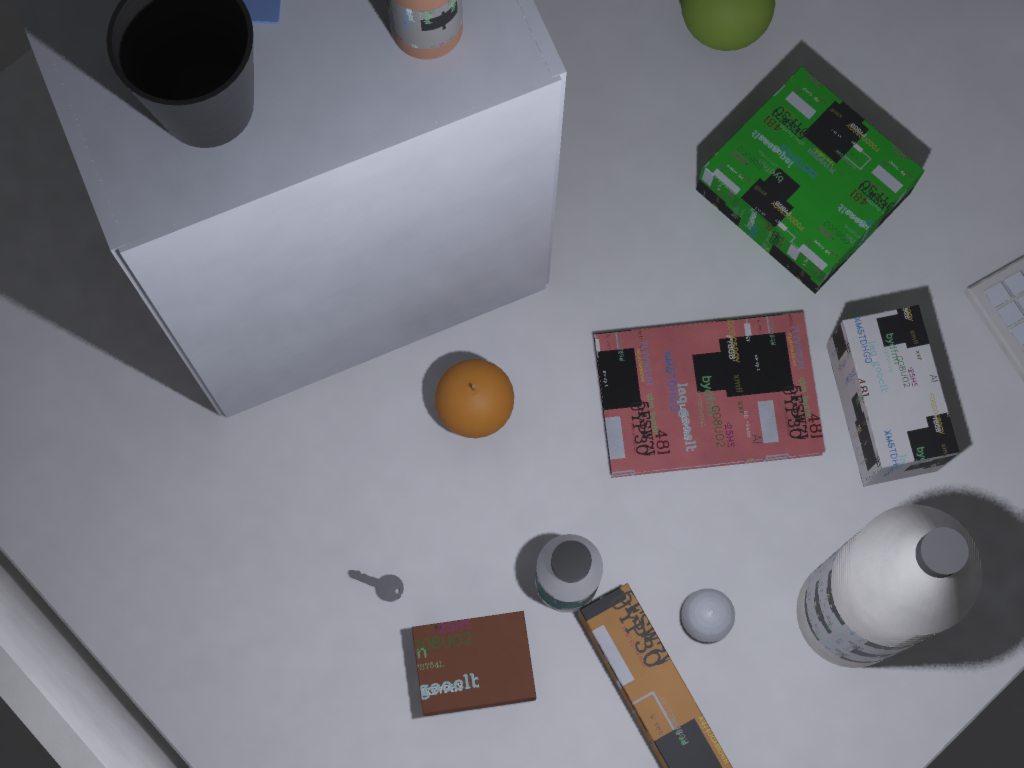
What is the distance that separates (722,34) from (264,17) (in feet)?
1.72

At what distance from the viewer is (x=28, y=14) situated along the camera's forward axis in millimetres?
1094

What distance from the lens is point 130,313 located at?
148.9 centimetres

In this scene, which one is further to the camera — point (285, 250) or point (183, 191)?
point (285, 250)

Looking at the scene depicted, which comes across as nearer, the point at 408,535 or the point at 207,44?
the point at 207,44

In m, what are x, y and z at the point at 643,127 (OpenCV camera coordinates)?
(0.112, -0.218, 1.532)

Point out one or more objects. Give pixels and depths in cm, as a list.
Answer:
- bottle (568, 573): 132.8 cm

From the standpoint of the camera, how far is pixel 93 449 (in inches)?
57.51

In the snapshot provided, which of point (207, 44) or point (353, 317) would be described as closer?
point (207, 44)

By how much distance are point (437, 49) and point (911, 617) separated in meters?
0.48

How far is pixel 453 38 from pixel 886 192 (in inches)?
20.20

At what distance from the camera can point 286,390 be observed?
146.4 cm

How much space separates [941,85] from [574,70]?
12.40 inches

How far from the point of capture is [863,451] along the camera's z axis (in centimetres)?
143.1

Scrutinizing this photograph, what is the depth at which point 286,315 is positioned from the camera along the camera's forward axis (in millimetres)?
1287

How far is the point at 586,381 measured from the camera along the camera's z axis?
147.7cm

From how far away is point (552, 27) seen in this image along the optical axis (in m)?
1.55

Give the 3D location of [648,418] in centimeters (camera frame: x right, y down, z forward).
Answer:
(11.0, 2.8, 145.6)
